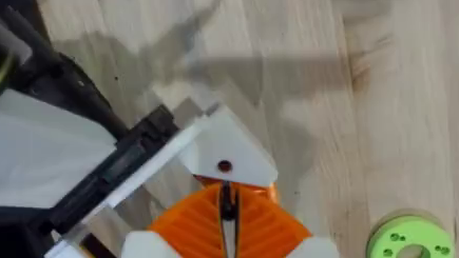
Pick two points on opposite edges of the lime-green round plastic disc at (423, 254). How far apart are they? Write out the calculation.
Real size ≈ 9.2 cm
Opposite edges: (367, 254), (454, 254)
Apparent size = 454 - 367 = 87 px
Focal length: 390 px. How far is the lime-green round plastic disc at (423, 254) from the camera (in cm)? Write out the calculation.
Distance = focal length × real size / apparent size = 390 × 9.2 / 87 = 41.2 cm
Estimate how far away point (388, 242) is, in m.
0.41
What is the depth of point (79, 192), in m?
0.22
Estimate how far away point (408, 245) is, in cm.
43.4
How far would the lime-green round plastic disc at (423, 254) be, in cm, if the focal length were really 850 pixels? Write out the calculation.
Distance = focal length × real size / apparent size = 850 × 9.2 / 87 = 89.9 cm
